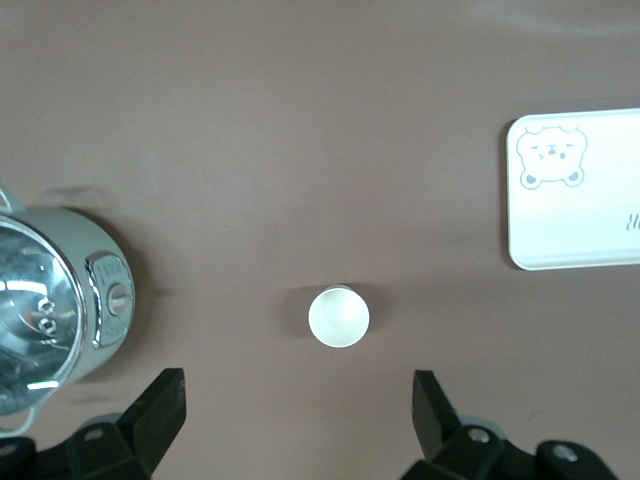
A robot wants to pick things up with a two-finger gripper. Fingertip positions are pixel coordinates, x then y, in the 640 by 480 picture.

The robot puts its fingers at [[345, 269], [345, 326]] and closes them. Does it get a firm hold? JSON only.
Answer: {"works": false, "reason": "finger_hits_object"}

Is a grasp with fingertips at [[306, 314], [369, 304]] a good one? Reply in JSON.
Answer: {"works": true}

